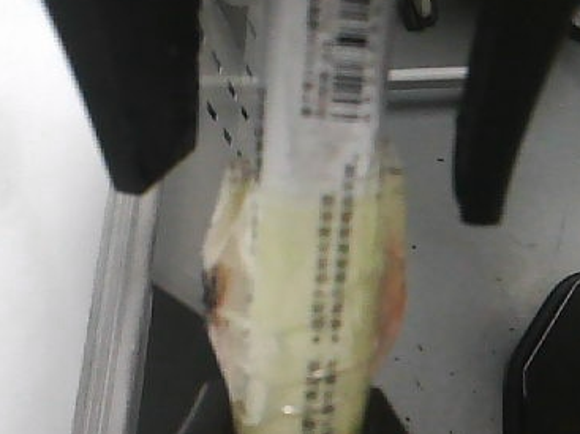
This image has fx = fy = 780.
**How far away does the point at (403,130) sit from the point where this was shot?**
118.1cm.

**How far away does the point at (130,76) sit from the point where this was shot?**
9.1cm.

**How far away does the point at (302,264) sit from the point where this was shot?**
9.2cm.

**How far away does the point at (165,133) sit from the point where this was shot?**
10.0cm.

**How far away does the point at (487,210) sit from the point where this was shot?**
9.3cm.

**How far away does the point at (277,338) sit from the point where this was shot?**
9.4cm.

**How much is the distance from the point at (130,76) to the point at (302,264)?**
3.0cm.

